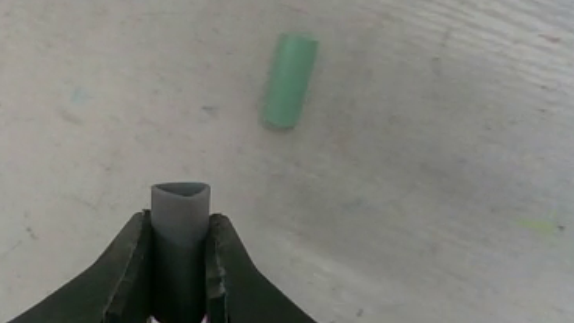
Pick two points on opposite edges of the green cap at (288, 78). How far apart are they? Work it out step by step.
True size ≈ 3.2 cm
Opposite edges: (275, 127), (301, 35)
Apparent size = √((301 − 275)² + (127 − 35)²) = 96 px
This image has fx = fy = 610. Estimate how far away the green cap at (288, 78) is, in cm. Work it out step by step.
Depth = focal length × true size / apparent size = 610 × 3.2 / 96 = 20.3 cm
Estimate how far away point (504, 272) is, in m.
0.19
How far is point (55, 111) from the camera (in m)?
0.25
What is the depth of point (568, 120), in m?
0.18
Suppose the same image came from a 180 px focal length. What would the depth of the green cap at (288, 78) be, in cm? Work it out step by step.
Depth = focal length × true size / apparent size = 180 × 3.2 / 96 = 6.0 cm
